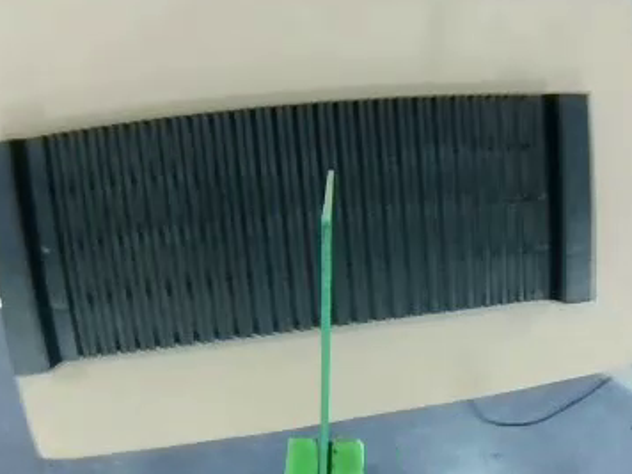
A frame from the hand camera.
foreground pick, pixel x=47, y=164 vs pixel x=521, y=458:
Pixel x=47, y=164.
pixel x=20, y=329 depth from viewpoint:
17.3 in.
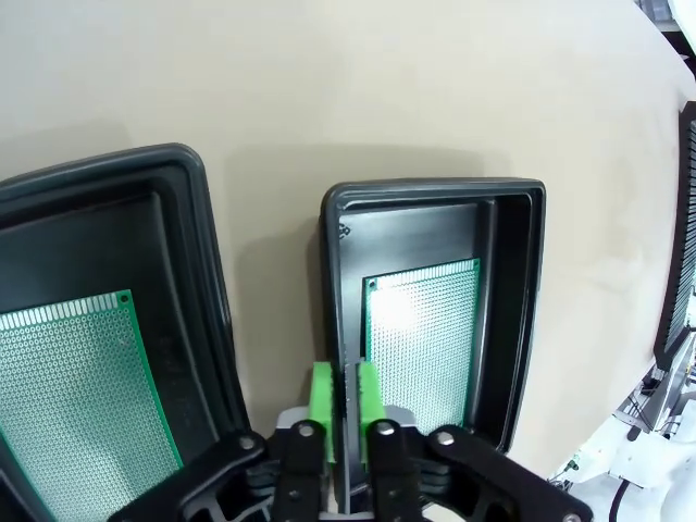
foreground pick, pixel x=545, y=58 vs pixel x=288, y=382:
Pixel x=288, y=382.
pixel x=297, y=77 depth from viewpoint:
5.8 in.
